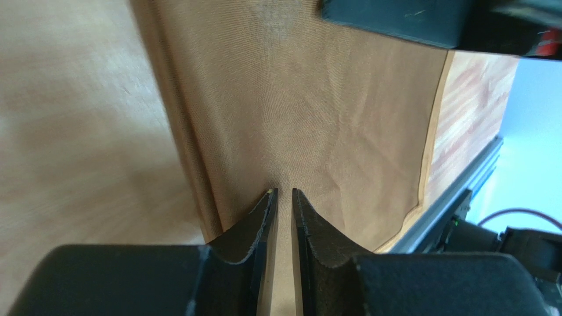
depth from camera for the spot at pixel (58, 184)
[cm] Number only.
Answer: 8.7
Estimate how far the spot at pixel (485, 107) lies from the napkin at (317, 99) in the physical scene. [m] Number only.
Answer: 0.388
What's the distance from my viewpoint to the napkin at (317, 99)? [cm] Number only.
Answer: 15.9
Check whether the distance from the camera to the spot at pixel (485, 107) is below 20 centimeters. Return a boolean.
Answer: false
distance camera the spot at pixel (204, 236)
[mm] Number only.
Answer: 133
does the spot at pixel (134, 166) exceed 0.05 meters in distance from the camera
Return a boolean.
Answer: true
